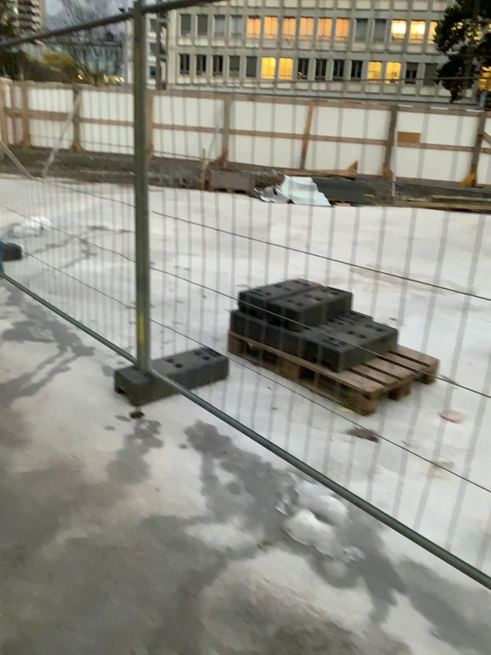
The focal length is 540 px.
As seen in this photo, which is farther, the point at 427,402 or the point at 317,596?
the point at 427,402

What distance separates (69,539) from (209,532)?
0.52 metres

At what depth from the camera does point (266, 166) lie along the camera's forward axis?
2158 mm

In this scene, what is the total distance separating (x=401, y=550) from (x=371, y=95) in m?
1.61

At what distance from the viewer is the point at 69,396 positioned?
303cm

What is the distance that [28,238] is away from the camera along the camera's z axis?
4.02 m

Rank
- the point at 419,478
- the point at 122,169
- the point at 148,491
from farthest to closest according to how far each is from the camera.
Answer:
the point at 122,169 → the point at 419,478 → the point at 148,491

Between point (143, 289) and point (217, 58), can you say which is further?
point (143, 289)

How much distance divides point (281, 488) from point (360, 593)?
59 centimetres

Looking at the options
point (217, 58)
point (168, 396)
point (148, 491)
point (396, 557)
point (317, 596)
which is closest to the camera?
point (317, 596)

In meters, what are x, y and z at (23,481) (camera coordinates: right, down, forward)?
(-0.94, 0.68, 2.30)

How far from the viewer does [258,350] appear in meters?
3.48

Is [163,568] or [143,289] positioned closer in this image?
[163,568]

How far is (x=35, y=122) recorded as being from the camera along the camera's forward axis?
3627 mm

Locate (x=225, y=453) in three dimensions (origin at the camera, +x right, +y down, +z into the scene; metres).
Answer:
(-0.09, 0.63, 2.58)

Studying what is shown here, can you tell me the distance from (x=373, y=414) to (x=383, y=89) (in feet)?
6.19

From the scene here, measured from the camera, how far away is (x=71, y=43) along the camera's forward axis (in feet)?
9.98

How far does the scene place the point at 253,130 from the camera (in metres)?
2.12

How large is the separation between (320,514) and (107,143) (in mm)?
2161

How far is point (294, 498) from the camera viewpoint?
2.27 m

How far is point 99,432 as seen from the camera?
8.84 ft

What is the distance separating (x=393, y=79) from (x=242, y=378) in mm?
2071

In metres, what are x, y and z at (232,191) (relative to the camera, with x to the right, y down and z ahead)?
(-0.05, -0.54, 2.27)
